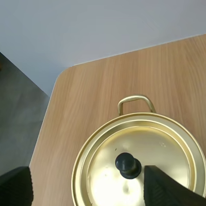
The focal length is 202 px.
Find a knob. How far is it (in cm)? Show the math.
Location: (127, 164)
Edge pixels: (117, 155), (138, 175)
Size in the image = sqrt((138 - 117)^2 + (175 - 155)^2) = 29 px
Real size: about 3.3 cm
Distance from the camera = focal length * real size / size in the image = 202 * 3.3 / 29 = 23.0 cm
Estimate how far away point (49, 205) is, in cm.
34.9
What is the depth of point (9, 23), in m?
0.44
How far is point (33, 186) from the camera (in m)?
0.38
